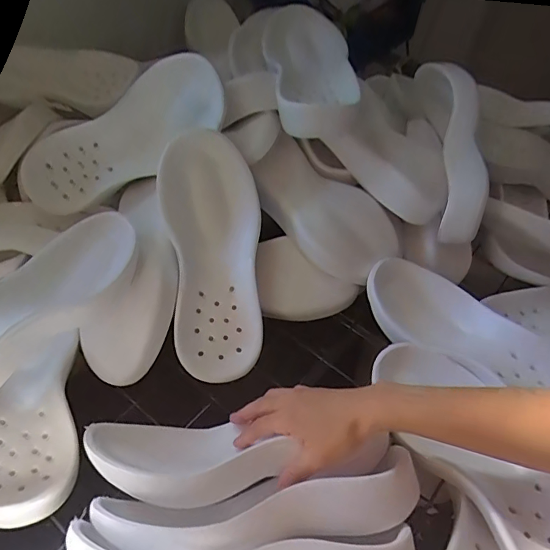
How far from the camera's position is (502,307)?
618 mm

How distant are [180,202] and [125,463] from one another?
0.989ft

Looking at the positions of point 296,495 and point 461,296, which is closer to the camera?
point 296,495

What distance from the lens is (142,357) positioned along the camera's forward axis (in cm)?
57.0

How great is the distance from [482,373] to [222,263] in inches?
13.20

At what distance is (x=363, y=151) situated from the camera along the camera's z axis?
618 mm

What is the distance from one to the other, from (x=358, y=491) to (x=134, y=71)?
671 millimetres

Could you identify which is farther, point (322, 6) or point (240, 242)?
point (322, 6)

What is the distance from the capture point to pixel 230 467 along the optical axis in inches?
16.69

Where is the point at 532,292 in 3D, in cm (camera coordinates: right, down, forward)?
(35.0, 2.5, 62.0)

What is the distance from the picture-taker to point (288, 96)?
2.063 ft

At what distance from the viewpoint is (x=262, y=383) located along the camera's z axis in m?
0.586

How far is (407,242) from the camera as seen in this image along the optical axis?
635mm

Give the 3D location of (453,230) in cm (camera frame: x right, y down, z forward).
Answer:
(23.7, -5.9, 60.8)

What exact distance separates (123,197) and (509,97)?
25.70 inches

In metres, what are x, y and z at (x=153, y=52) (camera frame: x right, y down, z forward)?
(-0.246, -0.451, 0.957)

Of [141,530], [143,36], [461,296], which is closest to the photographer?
[141,530]

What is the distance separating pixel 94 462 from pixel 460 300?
0.458m

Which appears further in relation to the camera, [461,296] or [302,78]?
[302,78]

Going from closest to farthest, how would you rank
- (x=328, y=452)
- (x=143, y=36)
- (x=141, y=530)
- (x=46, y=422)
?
(x=141, y=530)
(x=328, y=452)
(x=46, y=422)
(x=143, y=36)

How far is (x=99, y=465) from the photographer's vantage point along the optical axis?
1.392 ft

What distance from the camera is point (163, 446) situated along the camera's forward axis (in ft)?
1.598

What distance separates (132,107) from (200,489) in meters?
0.477
